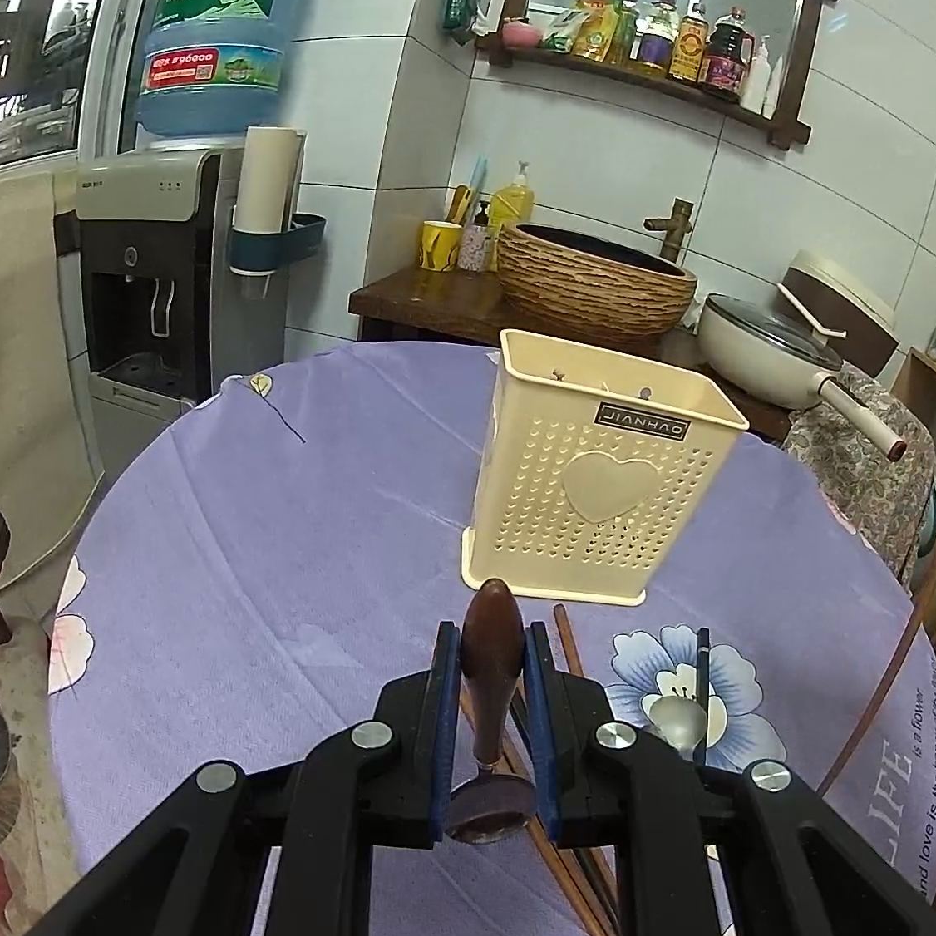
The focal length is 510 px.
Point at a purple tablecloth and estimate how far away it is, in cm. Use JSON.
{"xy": [258, 600], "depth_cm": 28.8}
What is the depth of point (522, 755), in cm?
20.9
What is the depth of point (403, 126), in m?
0.735
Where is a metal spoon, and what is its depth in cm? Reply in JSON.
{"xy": [676, 721], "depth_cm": 27.7}
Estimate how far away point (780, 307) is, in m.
0.954
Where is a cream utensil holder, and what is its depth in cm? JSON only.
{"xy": [602, 474], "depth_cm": 27.9}
